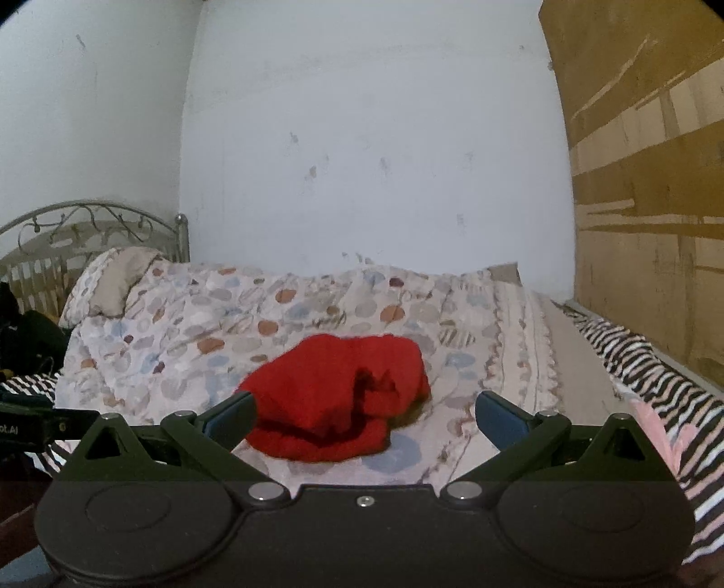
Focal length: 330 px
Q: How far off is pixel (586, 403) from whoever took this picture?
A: 0.4 m
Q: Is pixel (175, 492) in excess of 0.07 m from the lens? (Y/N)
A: N
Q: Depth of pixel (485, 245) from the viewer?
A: 1.6 m
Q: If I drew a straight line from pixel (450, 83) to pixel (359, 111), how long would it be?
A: 0.5 m
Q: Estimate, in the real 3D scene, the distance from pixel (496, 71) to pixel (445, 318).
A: 1.5 m
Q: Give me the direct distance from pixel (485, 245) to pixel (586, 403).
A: 1.3 m
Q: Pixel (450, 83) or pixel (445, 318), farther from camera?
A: Pixel (450, 83)
